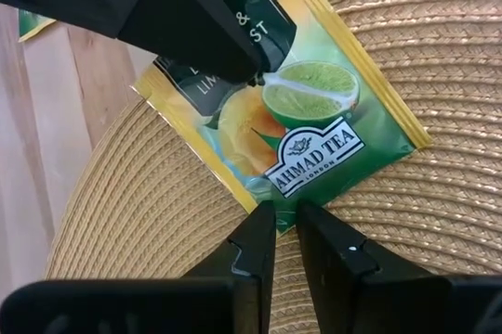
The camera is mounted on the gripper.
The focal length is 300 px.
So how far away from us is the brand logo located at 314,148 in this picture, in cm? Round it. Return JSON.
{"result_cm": 9}
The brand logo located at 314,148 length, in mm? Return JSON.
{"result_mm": 28}
